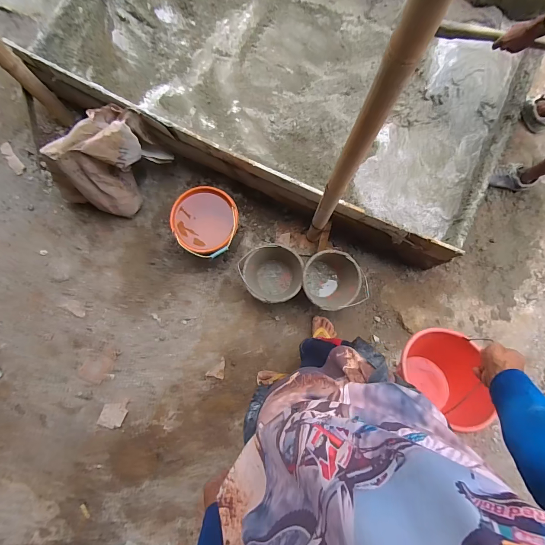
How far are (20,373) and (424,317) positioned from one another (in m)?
1.761

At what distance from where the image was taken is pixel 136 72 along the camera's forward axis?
58.73 inches

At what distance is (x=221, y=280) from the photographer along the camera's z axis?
1416mm

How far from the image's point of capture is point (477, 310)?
52.27 inches

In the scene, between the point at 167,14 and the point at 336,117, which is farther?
the point at 167,14

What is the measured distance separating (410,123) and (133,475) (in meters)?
1.953

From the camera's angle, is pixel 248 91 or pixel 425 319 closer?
pixel 425 319

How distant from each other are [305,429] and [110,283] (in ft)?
4.449

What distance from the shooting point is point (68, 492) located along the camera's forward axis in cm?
130.9

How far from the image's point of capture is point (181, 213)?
126.0 cm

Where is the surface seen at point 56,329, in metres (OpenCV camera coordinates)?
(-0.952, 0.251, 1.388)

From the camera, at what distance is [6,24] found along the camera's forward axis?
1.546 meters

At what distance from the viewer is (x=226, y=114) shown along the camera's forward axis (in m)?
1.502

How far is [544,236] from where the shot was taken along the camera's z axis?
1.426 m

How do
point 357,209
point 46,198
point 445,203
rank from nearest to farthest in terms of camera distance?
point 357,209 → point 445,203 → point 46,198

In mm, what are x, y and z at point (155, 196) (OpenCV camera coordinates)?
(-563, -369, 1521)

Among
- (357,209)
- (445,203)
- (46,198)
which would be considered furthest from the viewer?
(46,198)

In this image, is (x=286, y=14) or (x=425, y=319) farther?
(x=286, y=14)

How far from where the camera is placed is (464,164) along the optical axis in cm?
136.6

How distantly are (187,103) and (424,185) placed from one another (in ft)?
3.790

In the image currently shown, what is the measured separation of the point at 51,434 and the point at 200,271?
962mm

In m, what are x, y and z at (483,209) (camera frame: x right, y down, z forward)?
(0.982, -0.295, 1.464)

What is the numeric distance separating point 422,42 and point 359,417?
0.539 meters
